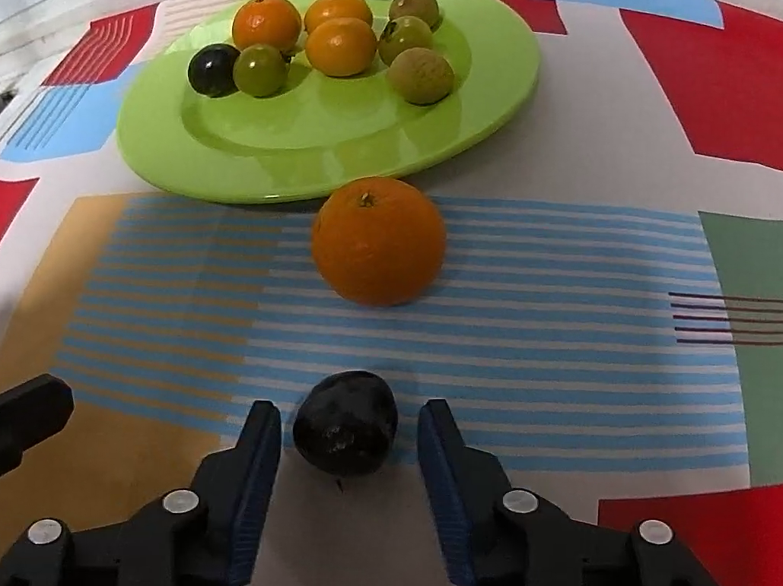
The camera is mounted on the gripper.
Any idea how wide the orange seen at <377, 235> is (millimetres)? 40
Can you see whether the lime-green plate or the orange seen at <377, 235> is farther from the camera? lime-green plate
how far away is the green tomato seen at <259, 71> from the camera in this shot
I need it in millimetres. 207
